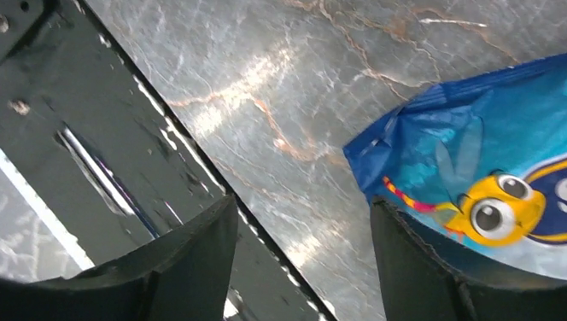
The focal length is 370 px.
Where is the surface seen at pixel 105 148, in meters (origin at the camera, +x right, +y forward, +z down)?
(-0.117, 0.251, -0.008)

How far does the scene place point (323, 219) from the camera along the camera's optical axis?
225 mm

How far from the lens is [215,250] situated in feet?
0.363

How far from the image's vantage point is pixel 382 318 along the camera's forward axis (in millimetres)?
226

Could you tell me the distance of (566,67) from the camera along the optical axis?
0.150 metres

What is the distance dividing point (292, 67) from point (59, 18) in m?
0.156

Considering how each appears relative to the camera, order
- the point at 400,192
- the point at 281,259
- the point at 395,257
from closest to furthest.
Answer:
the point at 395,257 < the point at 400,192 < the point at 281,259

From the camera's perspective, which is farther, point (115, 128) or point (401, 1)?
point (115, 128)

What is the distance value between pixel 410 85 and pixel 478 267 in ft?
0.473

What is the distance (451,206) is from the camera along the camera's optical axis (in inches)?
6.52

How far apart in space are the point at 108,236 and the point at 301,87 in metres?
0.168

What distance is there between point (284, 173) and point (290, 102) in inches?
1.71

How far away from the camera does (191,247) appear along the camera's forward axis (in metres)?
0.093

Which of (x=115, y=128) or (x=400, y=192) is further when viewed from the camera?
(x=115, y=128)

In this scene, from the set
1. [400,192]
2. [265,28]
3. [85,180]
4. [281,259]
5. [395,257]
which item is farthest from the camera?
[85,180]

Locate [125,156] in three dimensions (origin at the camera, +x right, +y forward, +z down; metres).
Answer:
(-0.103, 0.249, -0.003)

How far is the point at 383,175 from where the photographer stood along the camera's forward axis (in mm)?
191

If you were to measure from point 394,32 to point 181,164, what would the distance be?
0.498ft

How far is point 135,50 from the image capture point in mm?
236

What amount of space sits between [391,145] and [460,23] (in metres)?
0.074

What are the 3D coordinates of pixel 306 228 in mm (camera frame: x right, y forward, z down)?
(14, 228, 42)

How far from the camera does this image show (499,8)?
0.182 metres

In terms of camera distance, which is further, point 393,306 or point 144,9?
point 144,9
